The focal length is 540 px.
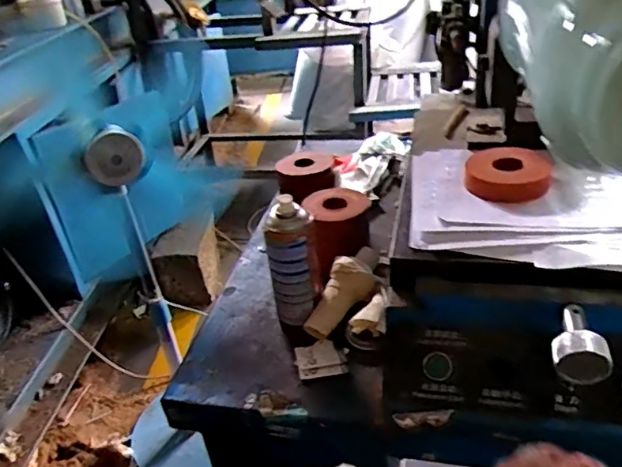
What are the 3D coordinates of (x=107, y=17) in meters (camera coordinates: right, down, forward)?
(-0.642, -0.678, 1.714)

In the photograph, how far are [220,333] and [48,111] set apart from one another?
972 millimetres

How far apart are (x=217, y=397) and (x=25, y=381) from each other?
911 millimetres

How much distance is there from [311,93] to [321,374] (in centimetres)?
199.2

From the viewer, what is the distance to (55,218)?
1.318m

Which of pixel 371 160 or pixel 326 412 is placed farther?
pixel 371 160

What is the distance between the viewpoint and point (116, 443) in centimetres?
136.8

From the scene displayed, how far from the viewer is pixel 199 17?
7.109ft

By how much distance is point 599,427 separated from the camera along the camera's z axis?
0.530 meters

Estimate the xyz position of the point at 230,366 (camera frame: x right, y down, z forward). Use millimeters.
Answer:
(-105, 173, 696)

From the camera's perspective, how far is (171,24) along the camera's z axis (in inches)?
89.32

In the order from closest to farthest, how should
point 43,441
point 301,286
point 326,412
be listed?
point 326,412
point 301,286
point 43,441

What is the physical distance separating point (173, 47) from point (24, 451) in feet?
4.977

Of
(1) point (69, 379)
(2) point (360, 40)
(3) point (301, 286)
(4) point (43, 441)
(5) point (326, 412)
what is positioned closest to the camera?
(5) point (326, 412)

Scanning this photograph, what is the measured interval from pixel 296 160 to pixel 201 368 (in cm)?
42.1

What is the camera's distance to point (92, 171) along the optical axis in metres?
0.911

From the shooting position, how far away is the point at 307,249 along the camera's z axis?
0.669m

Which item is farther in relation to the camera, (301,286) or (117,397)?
(117,397)

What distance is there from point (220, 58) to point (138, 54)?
769 mm

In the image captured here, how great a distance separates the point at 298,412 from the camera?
2.006 feet

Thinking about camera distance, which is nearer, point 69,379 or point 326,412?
point 326,412

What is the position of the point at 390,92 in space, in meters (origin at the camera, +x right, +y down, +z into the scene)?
(0.323, -0.573, 2.223)

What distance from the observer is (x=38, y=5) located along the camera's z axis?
1.878 m
